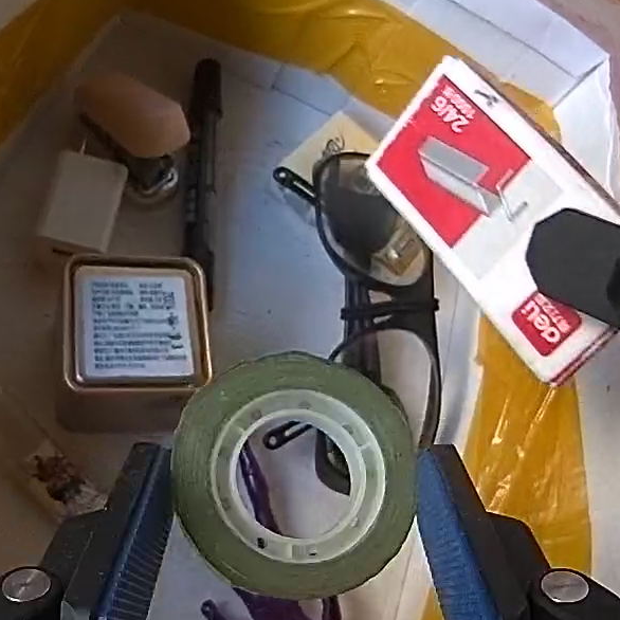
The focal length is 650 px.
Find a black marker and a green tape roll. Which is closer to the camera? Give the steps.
Black marker: pixel (206, 78), depth ≈ 30.6 cm
Green tape roll: pixel (259, 394), depth ≈ 12.2 cm
Compare the depths: 12.2 < 30.6
Answer: green tape roll
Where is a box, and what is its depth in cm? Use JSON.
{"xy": [466, 164], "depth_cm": 14.1}
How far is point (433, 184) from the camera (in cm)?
14.7
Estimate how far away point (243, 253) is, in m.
0.28
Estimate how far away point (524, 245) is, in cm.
13.4
